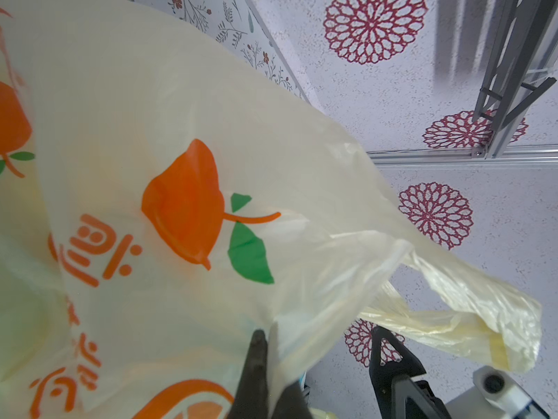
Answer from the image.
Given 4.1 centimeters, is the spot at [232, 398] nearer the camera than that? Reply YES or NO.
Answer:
NO
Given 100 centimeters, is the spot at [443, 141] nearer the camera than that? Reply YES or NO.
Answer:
YES
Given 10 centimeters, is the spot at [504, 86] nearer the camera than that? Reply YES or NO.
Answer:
NO
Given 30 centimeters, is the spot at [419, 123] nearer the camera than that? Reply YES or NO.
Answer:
NO
